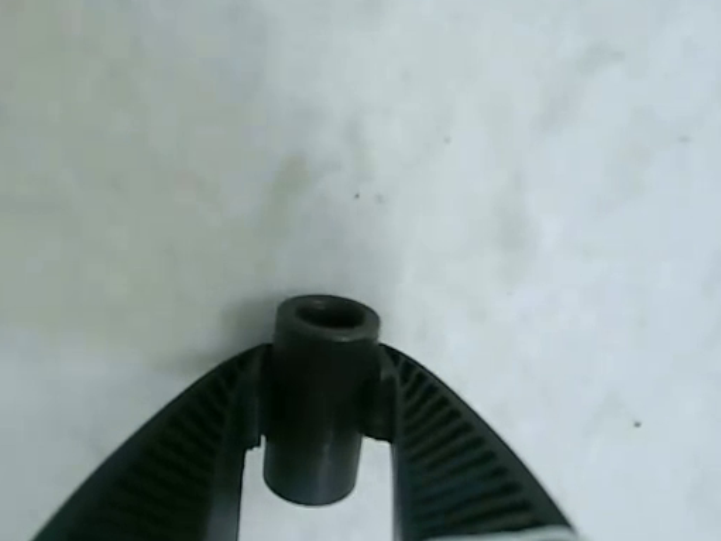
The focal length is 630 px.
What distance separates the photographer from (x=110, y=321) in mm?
138

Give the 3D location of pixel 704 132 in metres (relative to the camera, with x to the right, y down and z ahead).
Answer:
(0.072, -0.029, 0.136)

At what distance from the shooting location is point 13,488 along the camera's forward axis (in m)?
0.150

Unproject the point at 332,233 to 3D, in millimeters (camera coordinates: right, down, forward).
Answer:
(-6, -8, 136)

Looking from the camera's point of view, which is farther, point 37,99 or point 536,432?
point 536,432

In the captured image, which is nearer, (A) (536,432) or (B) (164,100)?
(B) (164,100)

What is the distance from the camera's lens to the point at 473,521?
3.45 inches

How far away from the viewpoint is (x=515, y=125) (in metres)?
0.130

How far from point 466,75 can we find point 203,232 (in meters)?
0.062

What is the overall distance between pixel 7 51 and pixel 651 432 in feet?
0.546

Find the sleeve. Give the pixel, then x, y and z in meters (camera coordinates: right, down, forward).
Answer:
(325, 399), at (-0.007, 0.025, 0.121)

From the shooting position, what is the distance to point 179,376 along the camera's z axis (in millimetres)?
144

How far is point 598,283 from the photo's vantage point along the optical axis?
0.146m

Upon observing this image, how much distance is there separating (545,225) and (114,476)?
0.320 feet

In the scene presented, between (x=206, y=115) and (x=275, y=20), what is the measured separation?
2.2cm

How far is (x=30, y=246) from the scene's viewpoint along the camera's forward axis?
13.1 cm

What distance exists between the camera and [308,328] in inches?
4.66
